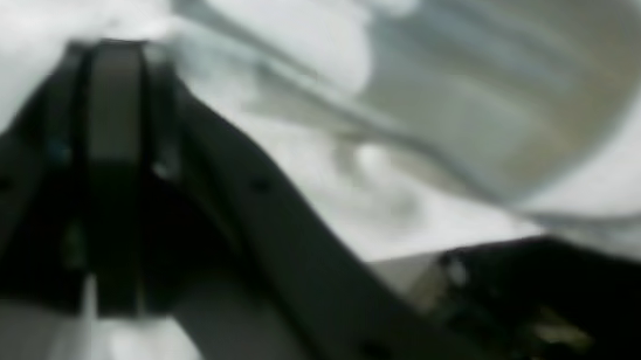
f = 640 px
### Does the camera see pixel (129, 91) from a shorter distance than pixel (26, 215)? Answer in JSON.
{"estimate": false}

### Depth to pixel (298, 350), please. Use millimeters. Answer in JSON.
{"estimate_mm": 64}

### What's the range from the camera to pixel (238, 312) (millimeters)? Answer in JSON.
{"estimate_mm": 77}

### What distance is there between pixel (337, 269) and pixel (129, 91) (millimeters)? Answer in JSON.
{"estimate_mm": 43}

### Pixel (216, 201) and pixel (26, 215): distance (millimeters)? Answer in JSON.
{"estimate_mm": 24}

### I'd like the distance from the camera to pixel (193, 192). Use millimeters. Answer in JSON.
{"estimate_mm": 84}

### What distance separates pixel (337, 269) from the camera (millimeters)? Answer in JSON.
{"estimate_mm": 74}

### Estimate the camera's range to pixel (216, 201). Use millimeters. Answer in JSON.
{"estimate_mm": 82}

